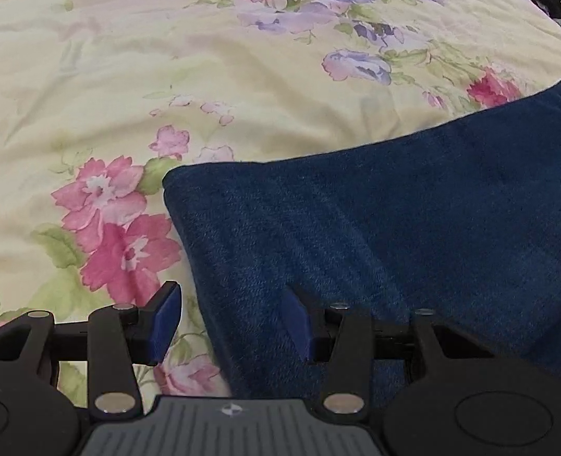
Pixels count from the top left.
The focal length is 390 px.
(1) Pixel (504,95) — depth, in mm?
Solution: It's 384 millimeters away.
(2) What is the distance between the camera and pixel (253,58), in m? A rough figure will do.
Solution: About 0.36 meters.
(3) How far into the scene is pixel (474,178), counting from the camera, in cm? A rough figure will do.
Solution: 30 centimeters from the camera.
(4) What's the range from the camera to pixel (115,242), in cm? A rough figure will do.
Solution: 24 centimeters, roughly.
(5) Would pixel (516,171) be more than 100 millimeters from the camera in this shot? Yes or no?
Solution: Yes.
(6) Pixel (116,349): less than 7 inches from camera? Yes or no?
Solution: Yes.
